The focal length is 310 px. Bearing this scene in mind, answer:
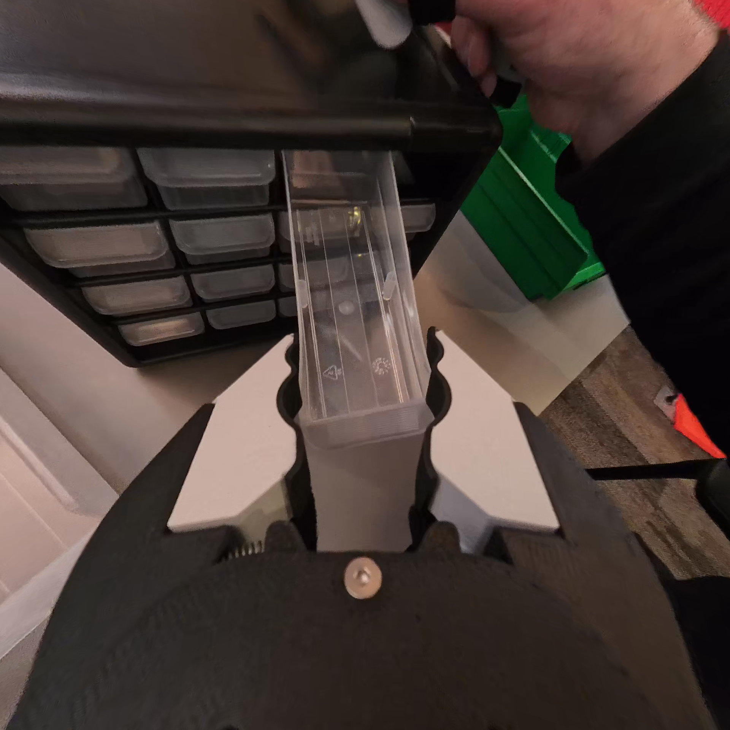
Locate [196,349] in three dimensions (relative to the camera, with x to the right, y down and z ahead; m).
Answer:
(-0.151, -0.014, 0.275)

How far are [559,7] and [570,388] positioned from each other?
4.664 ft

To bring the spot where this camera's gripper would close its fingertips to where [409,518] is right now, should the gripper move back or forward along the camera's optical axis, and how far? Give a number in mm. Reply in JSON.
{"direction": "forward", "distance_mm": 135}

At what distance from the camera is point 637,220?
0.597 feet

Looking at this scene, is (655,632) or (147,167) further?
(147,167)

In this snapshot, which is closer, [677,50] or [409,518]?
[677,50]

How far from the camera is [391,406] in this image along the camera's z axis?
0.444 ft

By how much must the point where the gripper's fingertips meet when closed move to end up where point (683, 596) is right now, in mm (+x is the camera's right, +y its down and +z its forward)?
(259, 205, 98)

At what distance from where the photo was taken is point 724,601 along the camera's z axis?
0.221m

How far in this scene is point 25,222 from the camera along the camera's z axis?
5.39 inches

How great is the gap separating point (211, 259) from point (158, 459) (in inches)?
6.38

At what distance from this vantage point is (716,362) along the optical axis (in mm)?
202

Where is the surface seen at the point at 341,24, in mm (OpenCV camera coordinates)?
(-12, -184, 165)

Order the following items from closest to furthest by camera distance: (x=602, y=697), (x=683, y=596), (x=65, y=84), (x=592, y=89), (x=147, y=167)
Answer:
(x=602, y=697)
(x=65, y=84)
(x=147, y=167)
(x=592, y=89)
(x=683, y=596)

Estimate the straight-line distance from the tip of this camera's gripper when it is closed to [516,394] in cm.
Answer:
29.1

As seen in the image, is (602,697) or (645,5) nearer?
(602,697)

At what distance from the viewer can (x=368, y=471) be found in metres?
0.294

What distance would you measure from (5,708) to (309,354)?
286 mm

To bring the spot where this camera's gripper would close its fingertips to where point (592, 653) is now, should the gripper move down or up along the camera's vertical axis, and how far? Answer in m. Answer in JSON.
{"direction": "down", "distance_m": 0.055}

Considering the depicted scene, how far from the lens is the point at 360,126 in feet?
0.471

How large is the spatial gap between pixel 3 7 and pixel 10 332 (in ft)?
0.819

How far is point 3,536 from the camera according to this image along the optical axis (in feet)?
0.698

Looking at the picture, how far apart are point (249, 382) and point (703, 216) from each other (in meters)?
0.245

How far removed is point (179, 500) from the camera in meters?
0.065

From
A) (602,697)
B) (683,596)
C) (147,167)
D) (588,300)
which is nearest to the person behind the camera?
(602,697)

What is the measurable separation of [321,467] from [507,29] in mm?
309

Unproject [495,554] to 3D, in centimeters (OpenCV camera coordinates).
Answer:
(2.6, 3.7, 6.0)
